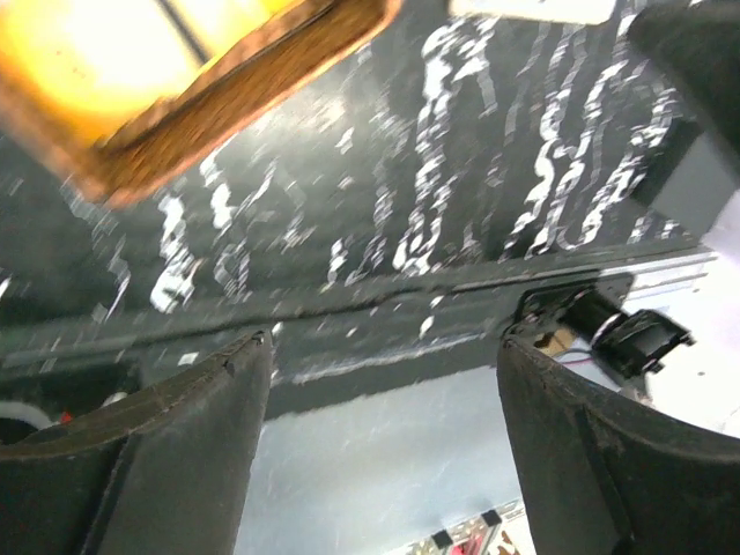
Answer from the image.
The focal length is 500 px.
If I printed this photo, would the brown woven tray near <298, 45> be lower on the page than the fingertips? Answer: No
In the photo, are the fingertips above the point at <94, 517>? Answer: Yes
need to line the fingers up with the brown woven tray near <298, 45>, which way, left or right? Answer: Left
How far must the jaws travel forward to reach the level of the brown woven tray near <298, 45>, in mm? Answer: ~206 mm
